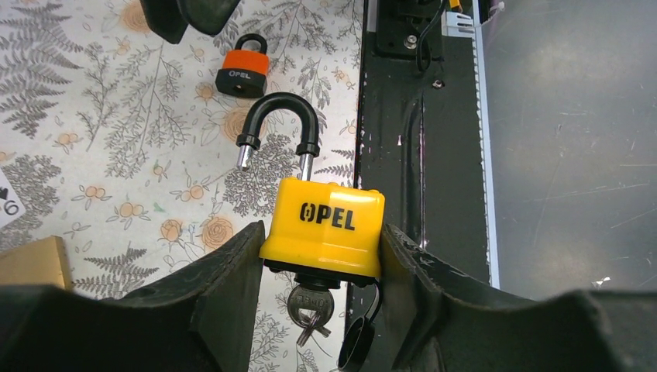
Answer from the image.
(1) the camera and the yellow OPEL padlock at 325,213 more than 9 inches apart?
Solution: no
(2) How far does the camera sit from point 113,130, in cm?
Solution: Around 30.9 centimetres.
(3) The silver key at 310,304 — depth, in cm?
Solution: Around 13.3 centimetres.
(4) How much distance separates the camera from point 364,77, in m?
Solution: 0.346 metres or so.
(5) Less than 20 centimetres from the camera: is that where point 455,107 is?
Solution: no
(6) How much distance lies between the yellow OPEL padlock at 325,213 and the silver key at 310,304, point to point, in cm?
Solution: approx 3.7 centimetres
